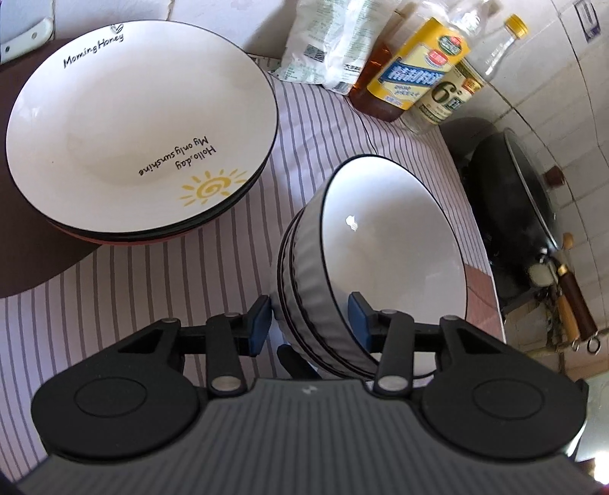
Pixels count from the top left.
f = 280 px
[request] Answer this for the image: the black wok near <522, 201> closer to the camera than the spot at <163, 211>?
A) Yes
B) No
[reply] B
